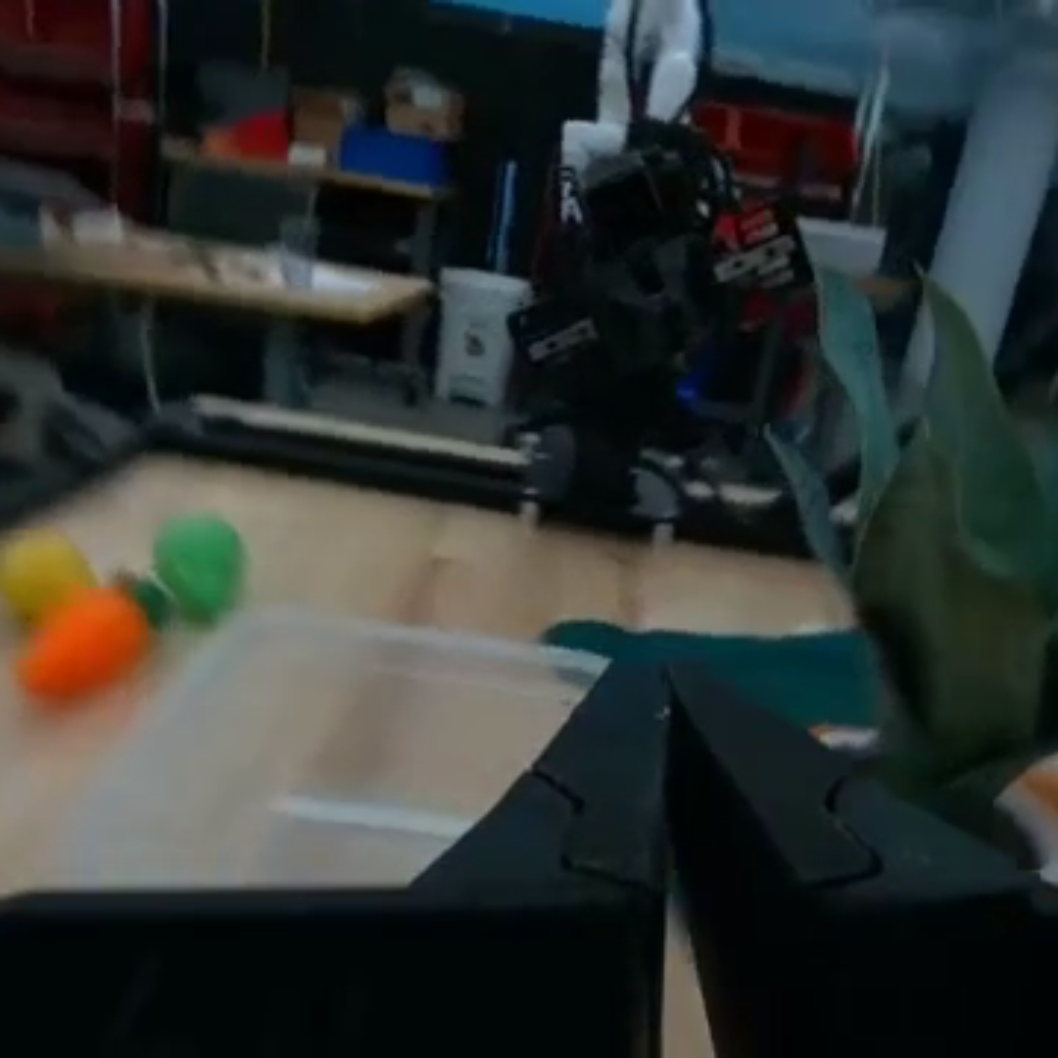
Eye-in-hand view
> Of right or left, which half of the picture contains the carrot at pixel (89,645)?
Left
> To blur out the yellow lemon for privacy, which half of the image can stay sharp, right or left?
Right
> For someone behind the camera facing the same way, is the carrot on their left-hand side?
Yes
